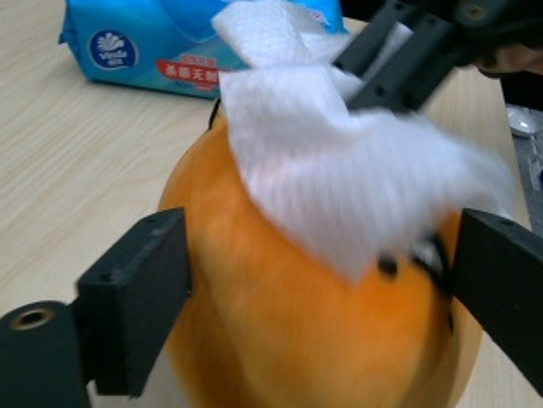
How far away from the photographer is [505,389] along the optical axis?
0.166 meters

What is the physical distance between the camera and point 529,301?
0.221 ft

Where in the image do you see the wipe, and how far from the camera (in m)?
(346, 183), 0.096 m

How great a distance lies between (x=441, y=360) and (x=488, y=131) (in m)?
0.278

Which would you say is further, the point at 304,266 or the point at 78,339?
the point at 304,266

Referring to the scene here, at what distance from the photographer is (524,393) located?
0.165 m

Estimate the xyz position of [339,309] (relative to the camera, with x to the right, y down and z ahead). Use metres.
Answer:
(0.017, 0.026, 0.092)

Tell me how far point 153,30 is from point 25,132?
0.361 feet

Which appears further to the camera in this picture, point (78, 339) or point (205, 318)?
point (205, 318)

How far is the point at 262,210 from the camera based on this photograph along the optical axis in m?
0.103

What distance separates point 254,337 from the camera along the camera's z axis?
0.308ft

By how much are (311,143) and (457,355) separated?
65mm

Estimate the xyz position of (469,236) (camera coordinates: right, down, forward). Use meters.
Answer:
(0.047, 0.008, 0.086)

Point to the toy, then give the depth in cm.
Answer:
[302, 335], 9.0 cm

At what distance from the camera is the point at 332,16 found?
0.286m

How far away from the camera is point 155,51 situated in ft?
0.885

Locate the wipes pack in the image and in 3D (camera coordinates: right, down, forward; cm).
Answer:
[150,44], at (-8.5, -11.2, 26.7)

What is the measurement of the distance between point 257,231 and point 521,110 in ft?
5.733

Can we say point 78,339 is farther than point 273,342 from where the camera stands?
No

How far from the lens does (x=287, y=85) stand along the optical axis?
100 millimetres
